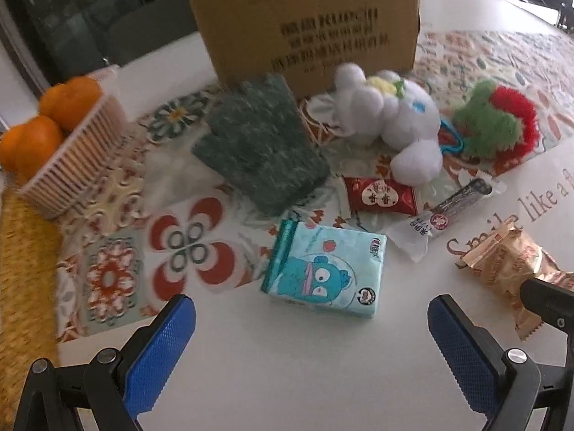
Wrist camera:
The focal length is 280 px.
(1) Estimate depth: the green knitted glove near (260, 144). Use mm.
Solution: 215 mm.
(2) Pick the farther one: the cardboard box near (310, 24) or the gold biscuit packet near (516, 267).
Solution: The cardboard box.
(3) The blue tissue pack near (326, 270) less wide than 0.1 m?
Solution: Yes.
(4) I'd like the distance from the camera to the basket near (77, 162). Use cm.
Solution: 23.9 cm.
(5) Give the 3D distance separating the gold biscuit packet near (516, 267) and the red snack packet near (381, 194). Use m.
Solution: 0.112 m.
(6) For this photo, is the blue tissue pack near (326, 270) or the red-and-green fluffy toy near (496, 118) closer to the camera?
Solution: The blue tissue pack.
